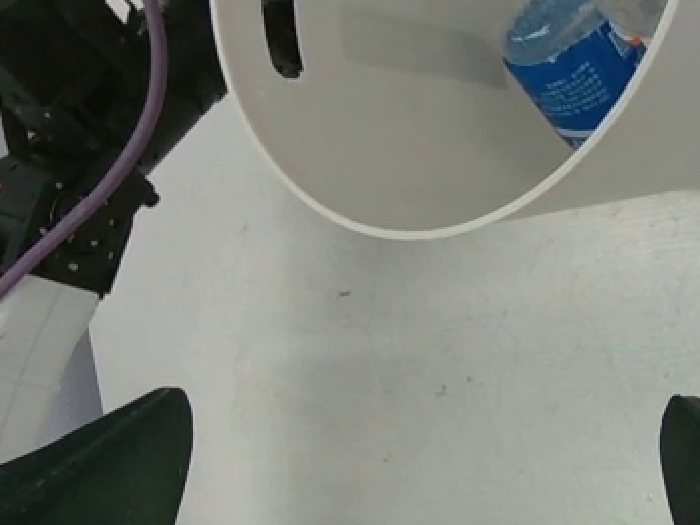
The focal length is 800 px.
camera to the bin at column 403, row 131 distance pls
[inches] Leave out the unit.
14.2

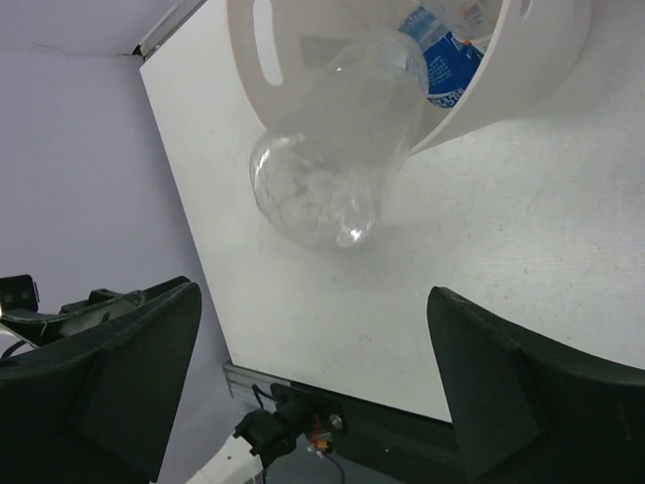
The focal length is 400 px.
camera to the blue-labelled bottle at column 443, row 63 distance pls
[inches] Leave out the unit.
13.2

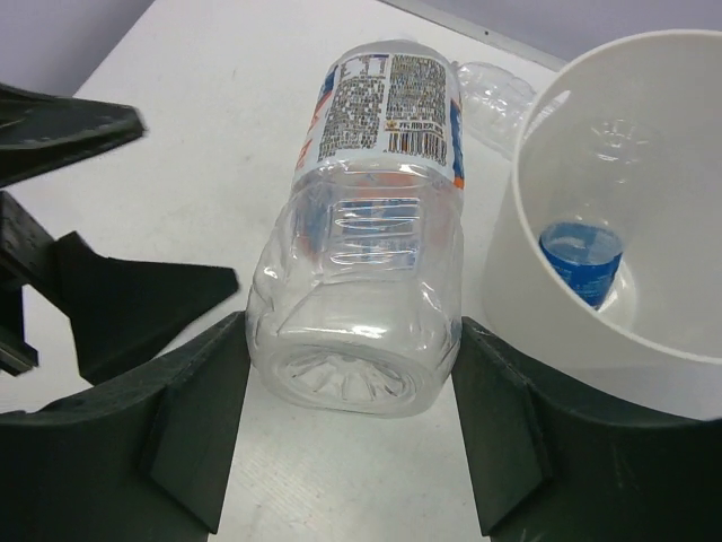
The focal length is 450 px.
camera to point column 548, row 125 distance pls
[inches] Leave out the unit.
11.6

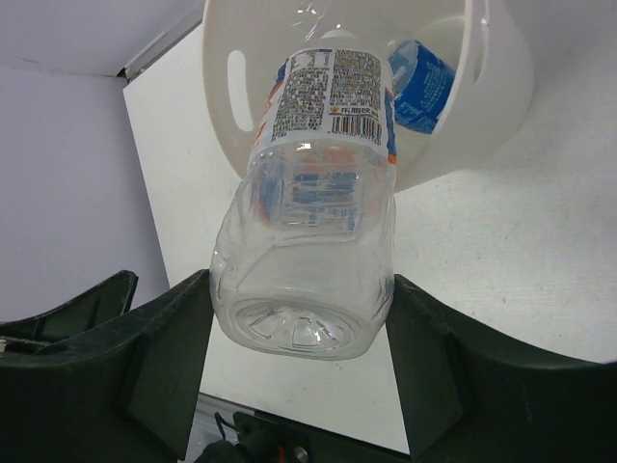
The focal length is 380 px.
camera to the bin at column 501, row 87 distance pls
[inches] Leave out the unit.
9.3

